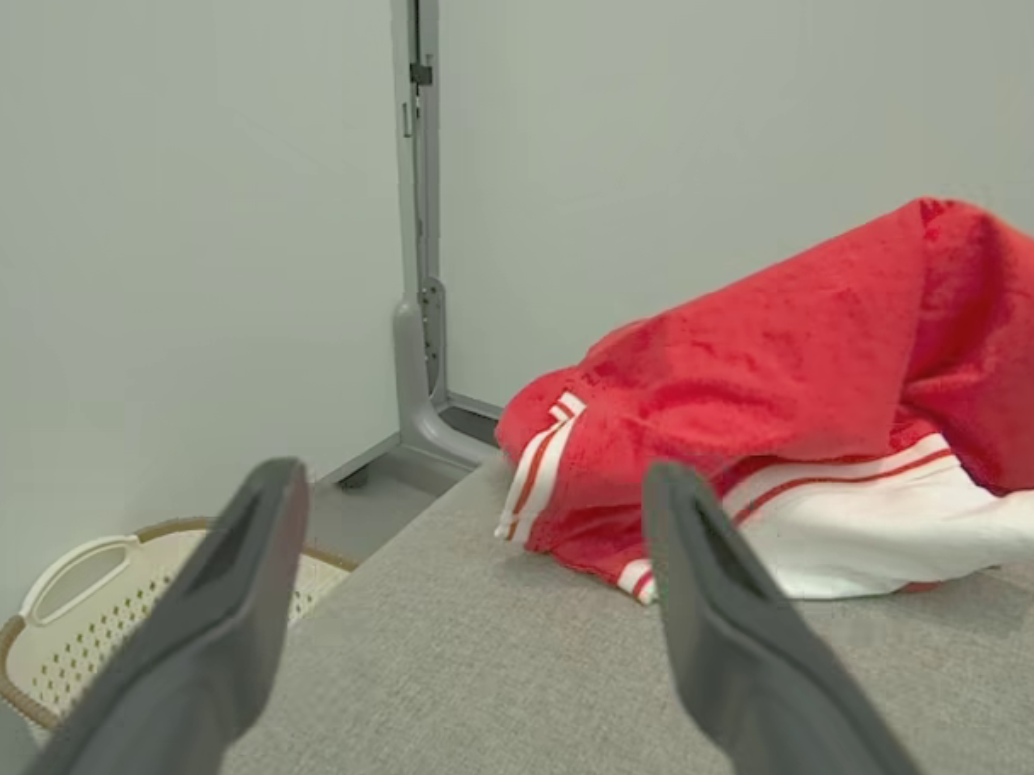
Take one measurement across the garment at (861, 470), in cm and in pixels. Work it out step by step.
Real size ≈ 13.8 cm
Opposite edges: (773, 266), (911, 584)
Size in pixels = √((911 − 773)² + (584 − 266)²) = 347 px
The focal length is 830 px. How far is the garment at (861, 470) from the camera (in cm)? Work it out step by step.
Distance from the camera = focal length × real size / size in pixels = 830 × 13.8 / 347 = 33.0 cm
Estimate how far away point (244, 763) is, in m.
0.288
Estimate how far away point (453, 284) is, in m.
1.067
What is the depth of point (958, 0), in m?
0.657
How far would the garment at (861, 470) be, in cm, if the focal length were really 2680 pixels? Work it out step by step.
Distance from the camera = focal length × real size / size in pixels = 2680 × 13.8 / 347 = 106.6 cm
